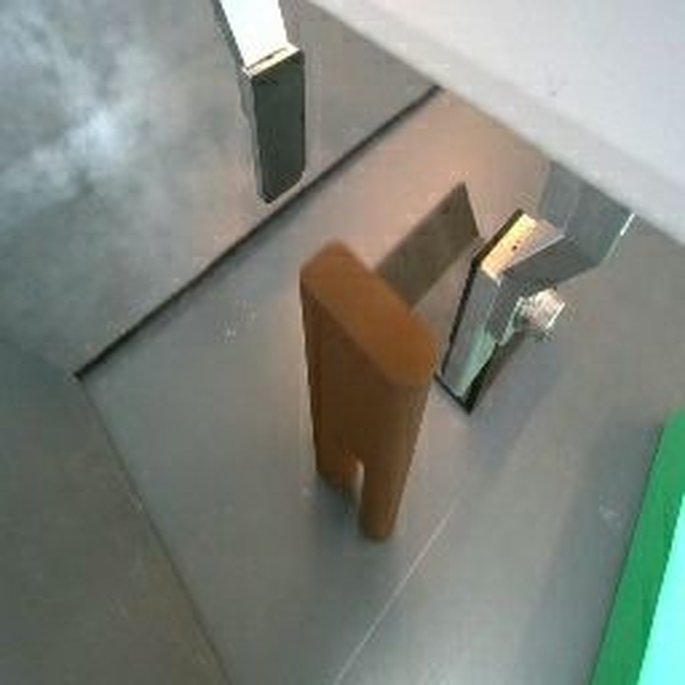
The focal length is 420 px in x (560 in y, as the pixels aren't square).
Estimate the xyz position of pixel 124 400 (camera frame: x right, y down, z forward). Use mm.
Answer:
(-162, 32, 320)

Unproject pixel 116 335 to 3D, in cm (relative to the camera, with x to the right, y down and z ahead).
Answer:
(-17.5, -0.6, 33.4)

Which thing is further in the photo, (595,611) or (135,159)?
(135,159)

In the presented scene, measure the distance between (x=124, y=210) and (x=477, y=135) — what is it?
0.366 metres

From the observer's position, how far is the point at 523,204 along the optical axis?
1.358 feet

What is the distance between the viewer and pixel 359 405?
0.184 m

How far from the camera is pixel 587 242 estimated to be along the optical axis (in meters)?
0.086

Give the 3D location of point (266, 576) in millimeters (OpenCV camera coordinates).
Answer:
(-43, 110, 264)

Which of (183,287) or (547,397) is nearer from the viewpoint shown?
(547,397)

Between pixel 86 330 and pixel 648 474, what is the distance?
422 millimetres

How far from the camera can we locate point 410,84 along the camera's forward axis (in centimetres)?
48.0

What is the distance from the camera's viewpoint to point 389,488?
215 mm

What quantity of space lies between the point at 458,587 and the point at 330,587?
0.080 m

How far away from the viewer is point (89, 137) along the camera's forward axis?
325mm

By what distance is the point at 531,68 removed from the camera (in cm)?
6.7

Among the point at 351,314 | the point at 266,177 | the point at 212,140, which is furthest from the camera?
the point at 212,140

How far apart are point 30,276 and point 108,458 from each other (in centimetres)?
12.1

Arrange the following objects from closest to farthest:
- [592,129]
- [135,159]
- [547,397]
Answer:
[592,129] < [547,397] < [135,159]

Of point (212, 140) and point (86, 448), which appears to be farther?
point (212, 140)

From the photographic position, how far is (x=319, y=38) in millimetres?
419

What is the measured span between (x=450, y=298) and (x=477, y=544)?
151 mm

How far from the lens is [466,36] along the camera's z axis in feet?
0.236

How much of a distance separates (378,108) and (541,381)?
277mm
